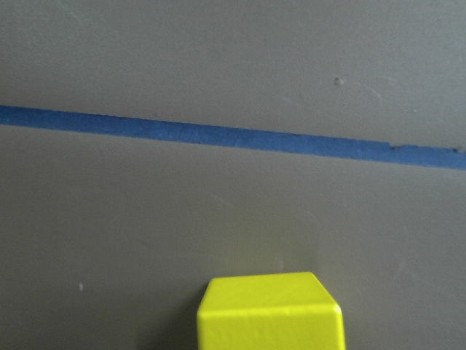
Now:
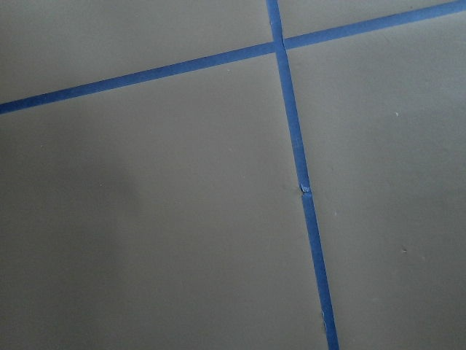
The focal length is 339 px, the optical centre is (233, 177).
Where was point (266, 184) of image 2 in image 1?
out of view
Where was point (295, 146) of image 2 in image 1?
out of view
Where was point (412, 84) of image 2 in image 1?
[120, 241]
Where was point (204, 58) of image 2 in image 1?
out of view
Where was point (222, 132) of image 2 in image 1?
out of view
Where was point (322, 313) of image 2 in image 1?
out of view
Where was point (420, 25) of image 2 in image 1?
[161, 147]
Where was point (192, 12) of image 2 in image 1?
out of view
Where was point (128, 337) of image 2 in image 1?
out of view
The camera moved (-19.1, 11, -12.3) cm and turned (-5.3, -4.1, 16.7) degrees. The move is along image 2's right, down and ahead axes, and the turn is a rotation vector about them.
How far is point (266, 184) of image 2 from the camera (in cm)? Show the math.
Match in image 1: out of view, so can't triangulate
Estimated depth: about 31.4 cm
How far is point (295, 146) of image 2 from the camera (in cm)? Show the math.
Match in image 1: out of view, so can't triangulate
Estimated depth: about 31.0 cm
